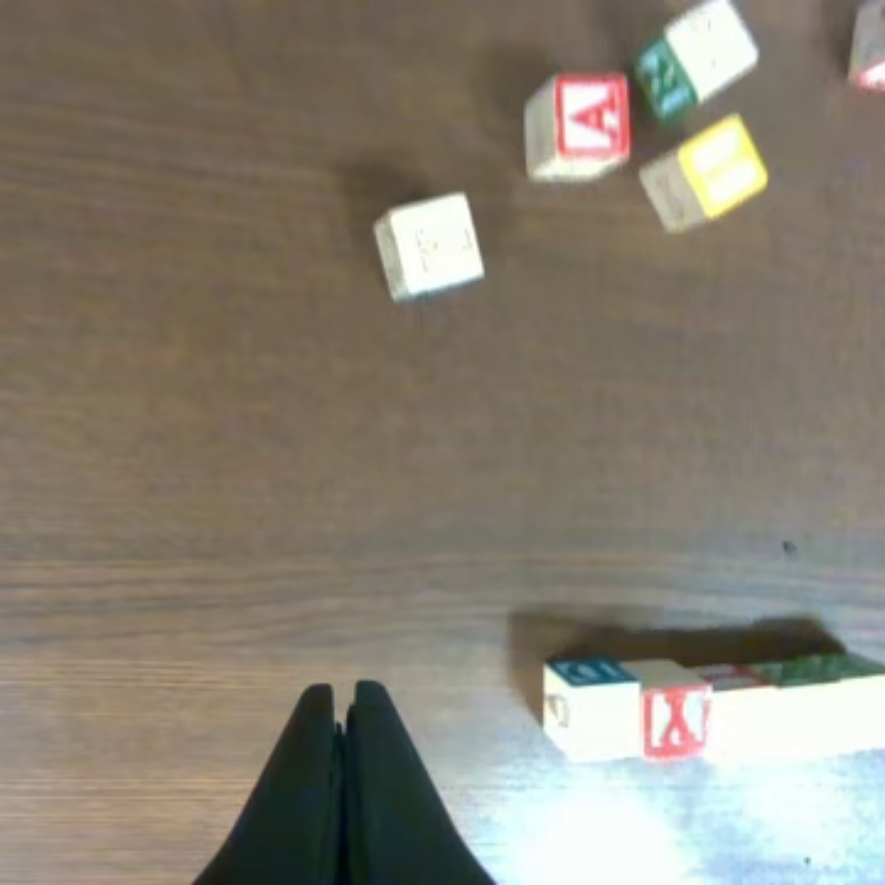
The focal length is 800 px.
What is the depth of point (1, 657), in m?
0.31
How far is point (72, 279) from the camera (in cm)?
30.6
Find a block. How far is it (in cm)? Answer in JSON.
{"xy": [576, 111], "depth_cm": 30.1}
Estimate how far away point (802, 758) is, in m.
0.37
